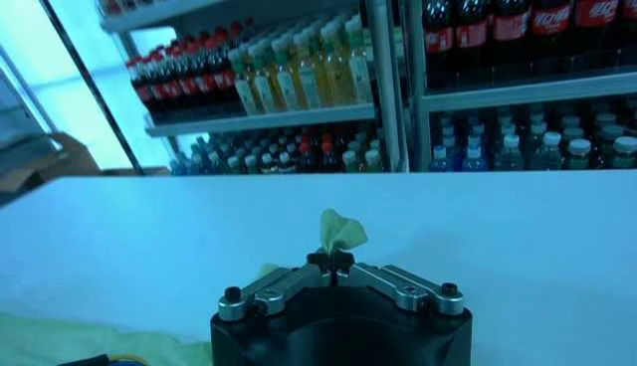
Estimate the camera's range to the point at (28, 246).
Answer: around 64.8 cm
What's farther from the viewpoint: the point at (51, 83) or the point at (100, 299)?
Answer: the point at (51, 83)
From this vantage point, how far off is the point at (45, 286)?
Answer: around 52.8 cm
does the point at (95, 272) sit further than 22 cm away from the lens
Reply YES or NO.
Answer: YES
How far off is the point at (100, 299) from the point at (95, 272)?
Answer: around 8.3 cm
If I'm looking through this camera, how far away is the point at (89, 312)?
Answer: around 47.0 cm
